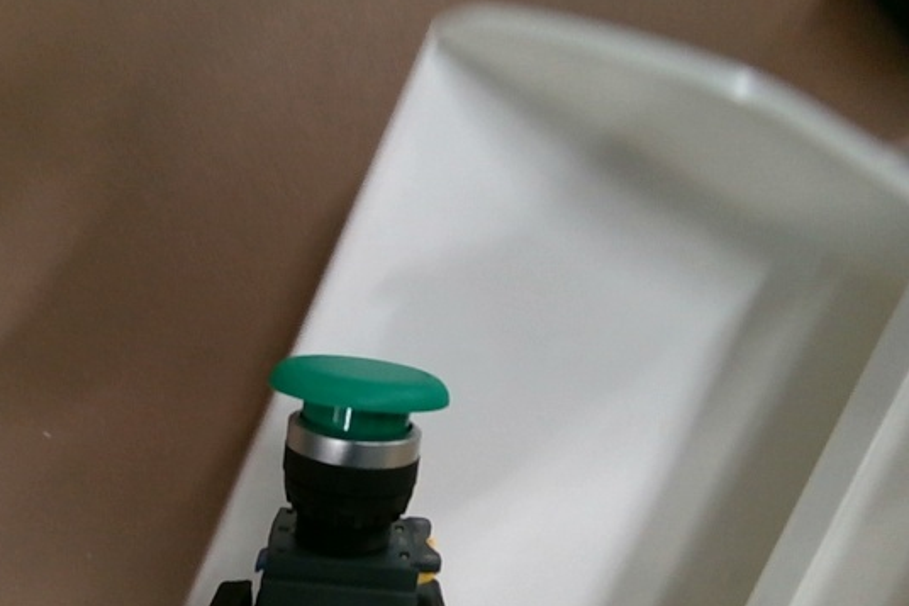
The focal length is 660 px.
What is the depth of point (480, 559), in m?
0.233
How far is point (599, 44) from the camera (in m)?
0.185
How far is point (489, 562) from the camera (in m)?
0.233
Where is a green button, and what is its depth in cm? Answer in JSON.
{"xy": [355, 387], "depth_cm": 12.7}
